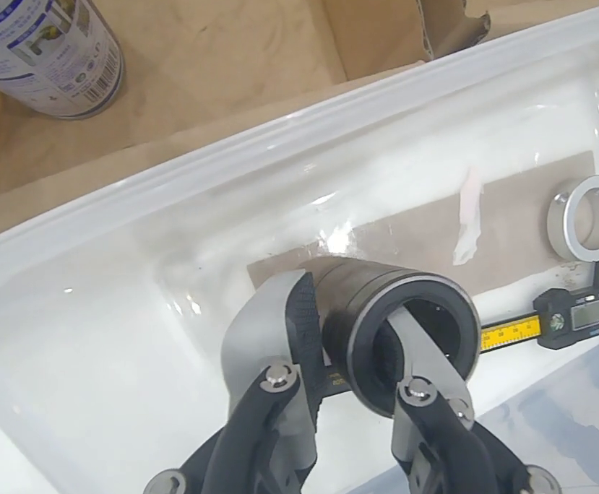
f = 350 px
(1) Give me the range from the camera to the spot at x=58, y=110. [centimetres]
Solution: Roughly 14.2 centimetres.
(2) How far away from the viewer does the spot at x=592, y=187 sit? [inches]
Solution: Somewhere near 6.9 inches.
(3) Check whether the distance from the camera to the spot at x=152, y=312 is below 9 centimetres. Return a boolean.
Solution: false
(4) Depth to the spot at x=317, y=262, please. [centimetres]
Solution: 17.0 centimetres from the camera.
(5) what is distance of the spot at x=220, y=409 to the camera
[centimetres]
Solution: It's roughly 17.1 centimetres from the lens.
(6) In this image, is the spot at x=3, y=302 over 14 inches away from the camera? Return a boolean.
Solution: false
